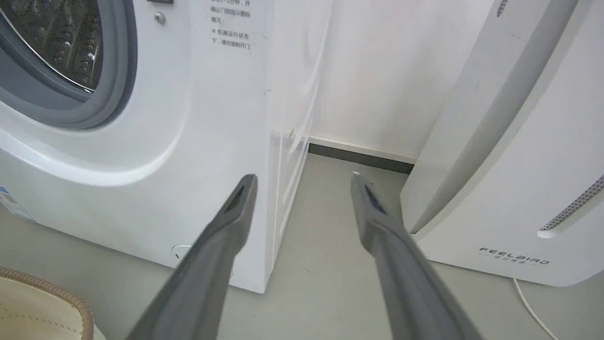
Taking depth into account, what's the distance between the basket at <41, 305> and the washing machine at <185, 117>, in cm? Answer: About 39.4 centimeters.
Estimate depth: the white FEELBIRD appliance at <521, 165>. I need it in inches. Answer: About 13.6 inches.
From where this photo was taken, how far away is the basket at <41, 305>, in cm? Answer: About 32.7 centimeters.
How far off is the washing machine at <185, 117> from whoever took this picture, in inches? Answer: About 8.7 inches.
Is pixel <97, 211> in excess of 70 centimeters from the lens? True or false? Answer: False.
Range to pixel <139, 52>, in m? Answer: About 0.212 meters.
